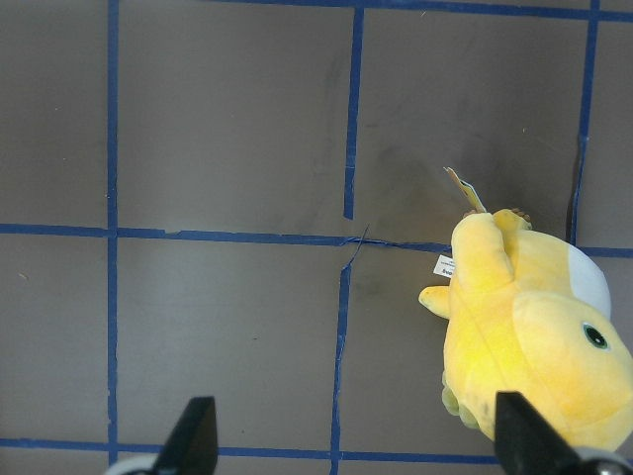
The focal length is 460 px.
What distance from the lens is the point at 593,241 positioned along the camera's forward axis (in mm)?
479

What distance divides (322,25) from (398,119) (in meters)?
0.119

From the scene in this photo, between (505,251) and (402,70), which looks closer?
(505,251)

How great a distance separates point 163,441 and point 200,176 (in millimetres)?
290

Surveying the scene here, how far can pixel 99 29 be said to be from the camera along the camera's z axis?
0.452 metres

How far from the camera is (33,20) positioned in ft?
1.478

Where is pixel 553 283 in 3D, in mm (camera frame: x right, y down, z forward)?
(169, 32, 329)

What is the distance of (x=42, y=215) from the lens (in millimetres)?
471

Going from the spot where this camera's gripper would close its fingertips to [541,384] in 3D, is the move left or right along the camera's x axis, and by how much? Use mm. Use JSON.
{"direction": "right", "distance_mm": 127}

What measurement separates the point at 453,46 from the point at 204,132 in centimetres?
26.4

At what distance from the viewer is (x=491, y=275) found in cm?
33.8

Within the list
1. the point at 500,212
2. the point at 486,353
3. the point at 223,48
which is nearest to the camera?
the point at 486,353

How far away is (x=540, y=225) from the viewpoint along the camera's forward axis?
0.476 metres

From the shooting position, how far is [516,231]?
0.382 meters

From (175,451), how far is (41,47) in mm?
482

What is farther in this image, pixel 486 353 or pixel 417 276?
pixel 417 276

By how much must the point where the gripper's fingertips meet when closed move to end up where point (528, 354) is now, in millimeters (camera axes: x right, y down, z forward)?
(122, 16, 131)

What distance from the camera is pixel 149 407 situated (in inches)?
19.47

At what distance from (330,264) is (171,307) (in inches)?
6.82

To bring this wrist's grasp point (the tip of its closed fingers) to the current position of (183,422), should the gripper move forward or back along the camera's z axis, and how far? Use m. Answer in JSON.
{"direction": "back", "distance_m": 0.033}

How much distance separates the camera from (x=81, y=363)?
48.9 centimetres

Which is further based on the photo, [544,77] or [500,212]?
[544,77]

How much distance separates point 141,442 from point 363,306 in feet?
0.930

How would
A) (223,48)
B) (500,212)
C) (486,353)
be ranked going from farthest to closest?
(223,48) → (500,212) → (486,353)

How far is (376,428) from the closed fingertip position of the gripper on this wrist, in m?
0.373

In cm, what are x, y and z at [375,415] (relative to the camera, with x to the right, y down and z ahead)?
(6.2, 19.1, 49.7)

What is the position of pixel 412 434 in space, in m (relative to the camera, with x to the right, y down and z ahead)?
(0.104, 0.213, 0.500)
